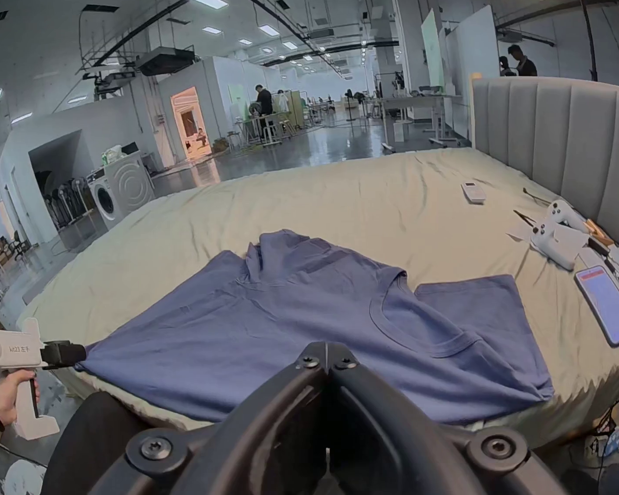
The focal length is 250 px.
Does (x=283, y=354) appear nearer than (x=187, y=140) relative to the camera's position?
Yes

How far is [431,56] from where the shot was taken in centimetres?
297.5

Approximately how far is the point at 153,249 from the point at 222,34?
8.314 meters

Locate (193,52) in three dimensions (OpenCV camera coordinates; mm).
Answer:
(-3677, -5826, 5499)

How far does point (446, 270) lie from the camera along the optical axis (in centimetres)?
38.5

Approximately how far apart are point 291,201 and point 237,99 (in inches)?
297.80

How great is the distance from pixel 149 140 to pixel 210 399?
854.9 cm

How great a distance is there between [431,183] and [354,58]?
746.4 centimetres

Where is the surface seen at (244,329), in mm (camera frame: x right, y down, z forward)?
(-104, 129, 372)

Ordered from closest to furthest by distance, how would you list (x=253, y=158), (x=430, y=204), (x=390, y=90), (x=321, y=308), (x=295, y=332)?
(x=295, y=332) → (x=321, y=308) → (x=430, y=204) → (x=253, y=158) → (x=390, y=90)

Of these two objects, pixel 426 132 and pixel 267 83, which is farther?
pixel 267 83

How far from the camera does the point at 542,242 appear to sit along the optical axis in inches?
13.38

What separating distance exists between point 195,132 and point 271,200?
7764mm

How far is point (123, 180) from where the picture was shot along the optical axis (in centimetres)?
227.3

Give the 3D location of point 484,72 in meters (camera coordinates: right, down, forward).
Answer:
(1.955, -1.995, 1.869)

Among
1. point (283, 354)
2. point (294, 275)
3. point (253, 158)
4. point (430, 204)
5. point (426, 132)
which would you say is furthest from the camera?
point (253, 158)

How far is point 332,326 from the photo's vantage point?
33.2 cm

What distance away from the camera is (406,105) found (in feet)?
8.936

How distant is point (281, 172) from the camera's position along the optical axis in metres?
1.182

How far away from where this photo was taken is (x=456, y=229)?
47.6 centimetres

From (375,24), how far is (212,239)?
26.791 ft

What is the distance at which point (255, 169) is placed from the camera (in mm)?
3863

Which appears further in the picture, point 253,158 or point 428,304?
point 253,158
